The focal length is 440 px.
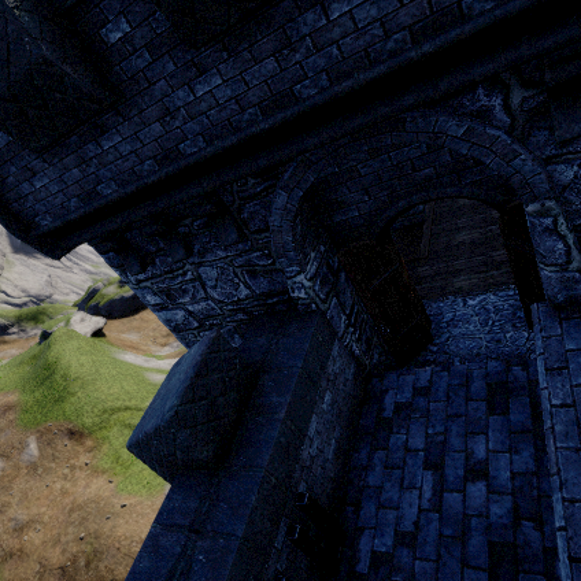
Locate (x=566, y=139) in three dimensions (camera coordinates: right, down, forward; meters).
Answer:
(2.45, -1.34, 3.88)

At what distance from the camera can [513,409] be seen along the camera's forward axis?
5589 millimetres

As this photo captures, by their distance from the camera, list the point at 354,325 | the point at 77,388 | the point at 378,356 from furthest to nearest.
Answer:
the point at 77,388
the point at 378,356
the point at 354,325

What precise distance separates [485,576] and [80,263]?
281 feet

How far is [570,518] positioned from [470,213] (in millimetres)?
7675

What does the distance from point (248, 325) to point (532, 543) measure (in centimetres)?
480

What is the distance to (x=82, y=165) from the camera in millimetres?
5400

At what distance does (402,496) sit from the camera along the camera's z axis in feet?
17.9

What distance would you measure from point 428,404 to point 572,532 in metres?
2.84

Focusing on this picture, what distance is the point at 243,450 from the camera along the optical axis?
5041mm

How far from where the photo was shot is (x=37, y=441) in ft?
84.6

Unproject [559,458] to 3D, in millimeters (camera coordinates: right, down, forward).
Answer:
(2460, 1535, 3935)

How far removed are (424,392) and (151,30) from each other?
563 centimetres

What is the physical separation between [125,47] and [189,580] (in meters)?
5.10

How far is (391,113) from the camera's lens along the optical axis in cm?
396

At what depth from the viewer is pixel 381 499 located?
557 cm

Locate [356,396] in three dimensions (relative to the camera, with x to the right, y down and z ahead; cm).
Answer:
(105, 167, 683)

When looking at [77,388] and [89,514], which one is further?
[77,388]

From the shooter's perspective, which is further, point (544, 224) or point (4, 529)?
point (4, 529)

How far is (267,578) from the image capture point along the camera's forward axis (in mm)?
4416

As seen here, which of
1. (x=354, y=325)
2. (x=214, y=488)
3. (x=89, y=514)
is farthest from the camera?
(x=89, y=514)

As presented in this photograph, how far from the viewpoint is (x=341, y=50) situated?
3678 mm

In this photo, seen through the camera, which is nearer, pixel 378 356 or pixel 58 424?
pixel 378 356
